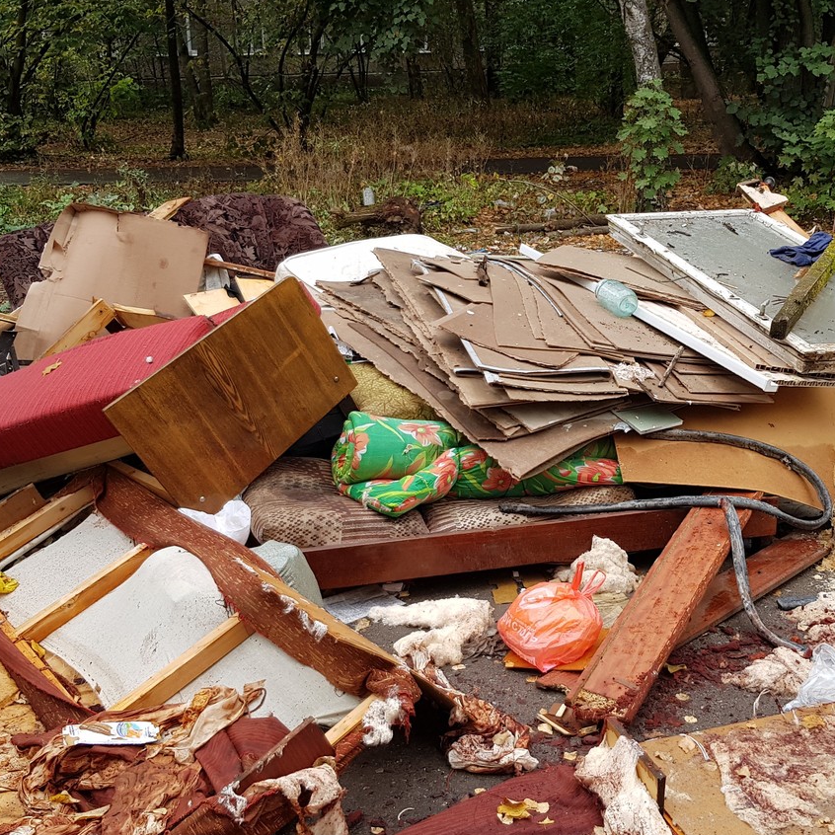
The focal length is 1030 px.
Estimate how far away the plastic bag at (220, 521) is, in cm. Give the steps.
Edge pixels: (179, 508), (246, 542)
Actual size ≈ 31.6 cm
Apparent size = √((246 - 179)² + (542 - 508)²) = 75 px
Depth = focal length × actual size / apparent size = 1030 × 31.6 / 75 = 434.0 cm
